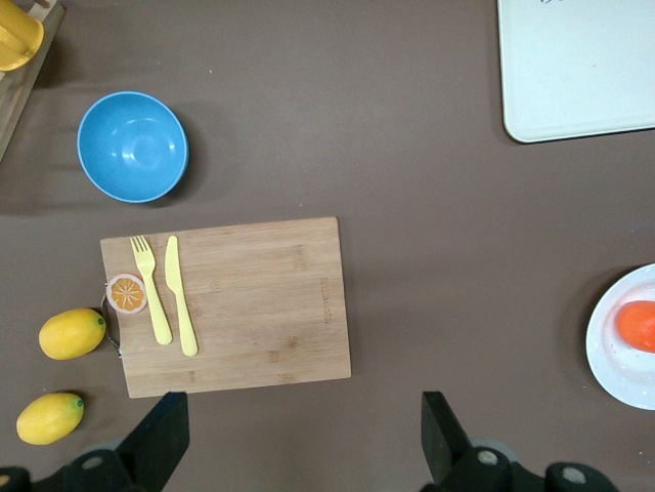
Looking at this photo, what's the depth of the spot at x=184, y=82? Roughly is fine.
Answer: Maybe 532 mm.
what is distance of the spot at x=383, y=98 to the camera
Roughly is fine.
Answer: 542 mm from the camera.
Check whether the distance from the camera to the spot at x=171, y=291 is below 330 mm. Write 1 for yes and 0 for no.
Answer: 0
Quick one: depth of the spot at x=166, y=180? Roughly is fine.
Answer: Its depth is about 526 mm.
